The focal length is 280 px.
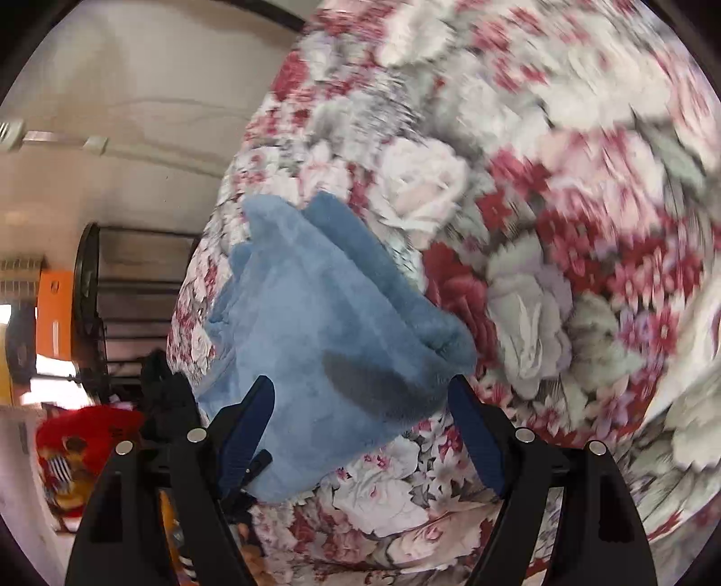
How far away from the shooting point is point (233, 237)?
319mm

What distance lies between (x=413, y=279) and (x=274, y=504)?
1.207ft

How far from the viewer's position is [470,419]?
3.56 inches

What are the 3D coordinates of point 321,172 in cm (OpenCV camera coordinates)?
(-3.7, -12.3, 23.2)

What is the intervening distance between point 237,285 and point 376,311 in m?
0.196

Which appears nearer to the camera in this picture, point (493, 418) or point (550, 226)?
point (493, 418)

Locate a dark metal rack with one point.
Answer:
(112, 288)

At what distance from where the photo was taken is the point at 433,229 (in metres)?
0.158

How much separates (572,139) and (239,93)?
2.586 ft

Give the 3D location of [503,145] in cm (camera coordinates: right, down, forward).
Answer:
(7.7, -8.7, 11.8)

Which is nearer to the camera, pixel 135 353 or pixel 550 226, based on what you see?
pixel 550 226

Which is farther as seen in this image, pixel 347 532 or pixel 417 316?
pixel 347 532

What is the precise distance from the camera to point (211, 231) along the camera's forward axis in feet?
1.304

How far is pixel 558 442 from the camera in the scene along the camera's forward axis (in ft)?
0.301

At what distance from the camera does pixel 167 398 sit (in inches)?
18.83

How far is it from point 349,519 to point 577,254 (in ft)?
0.866

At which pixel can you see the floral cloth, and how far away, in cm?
(540,225), 10.7 cm

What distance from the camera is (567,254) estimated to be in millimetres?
98

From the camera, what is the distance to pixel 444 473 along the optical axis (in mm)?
139
